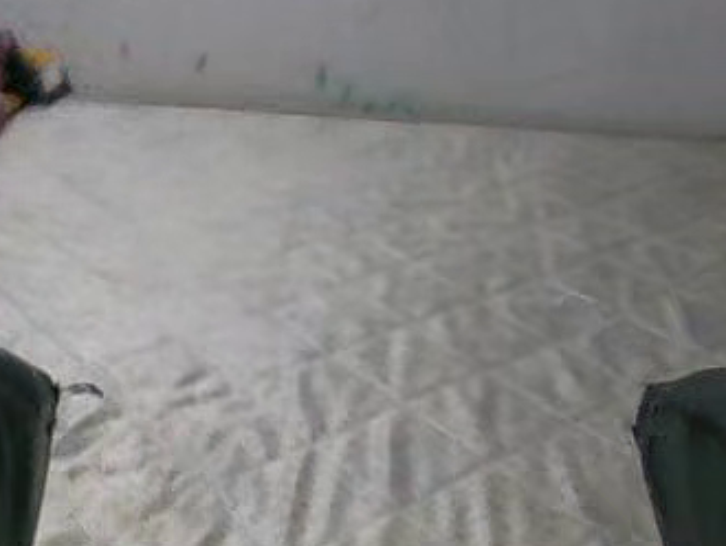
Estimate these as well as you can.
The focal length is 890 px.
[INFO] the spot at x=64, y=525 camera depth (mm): 598
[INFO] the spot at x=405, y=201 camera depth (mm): 1122
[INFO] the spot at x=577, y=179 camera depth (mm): 1216
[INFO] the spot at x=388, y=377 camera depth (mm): 781
